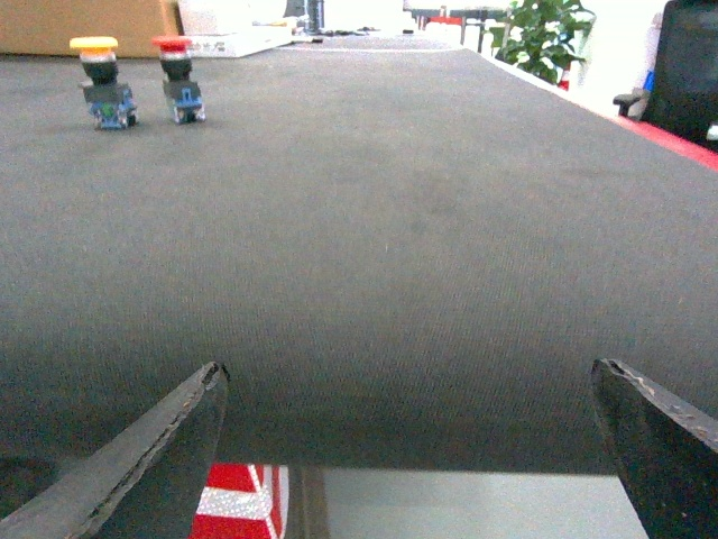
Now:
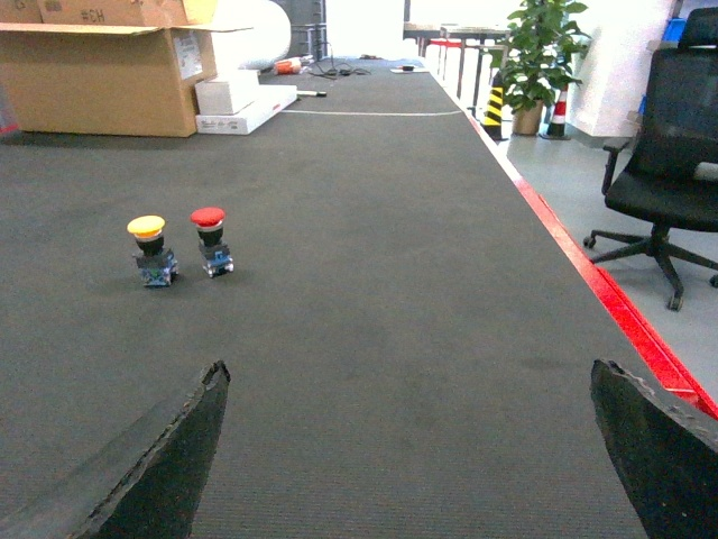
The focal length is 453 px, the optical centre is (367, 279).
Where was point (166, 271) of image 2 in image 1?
[122, 109]
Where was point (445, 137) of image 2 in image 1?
[451, 59]
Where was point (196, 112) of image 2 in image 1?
[180, 31]
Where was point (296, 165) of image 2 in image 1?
[287, 72]
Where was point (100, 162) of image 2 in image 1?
[69, 70]
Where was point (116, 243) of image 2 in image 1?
[70, 107]
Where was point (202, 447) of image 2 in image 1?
on the gripper
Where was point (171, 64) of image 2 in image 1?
out of view
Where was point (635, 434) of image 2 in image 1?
on the gripper
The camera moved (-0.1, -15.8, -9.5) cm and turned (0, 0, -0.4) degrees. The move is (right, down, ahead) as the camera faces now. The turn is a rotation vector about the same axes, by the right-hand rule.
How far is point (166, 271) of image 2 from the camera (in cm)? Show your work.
Same point in image 1: (122, 109)
Lens distortion: small
Without the rotation = (122, 109) rotated by (0, 0, 0.4) degrees = (123, 107)
Disparity in y = 107 − 271 = -164 px
Pixels from centre = 107 − 279 = -172 px
Depth = (focal length × move down − pixels from centre × move ahead) ÷ disparity = (453 × (-15.8) − (-172) × (-9.5)) ÷ (-164) = (-7157.4 − 1634) ÷ (-164) = -8791.4 ÷ (-164) = 53.6 cm
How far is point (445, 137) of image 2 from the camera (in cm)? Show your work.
Same point in image 1: (451, 59)
Lens distortion: small
Without the rotation = (451, 59) rotated by (0, 0, 0.4) degrees = (453, 60)
Disparity in y = 60 − 137 = -77 px
Pixels from centre = 60 − 279 = -219 px
Depth = (focal length × move down − pixels from centre × move ahead) ÷ disparity = (453 × (-15.8) − (-219) × (-9.5)) ÷ (-77) = (-7157.4 − 2080.5) ÷ (-77) = -9237.9 ÷ (-77) = 120.0 cm
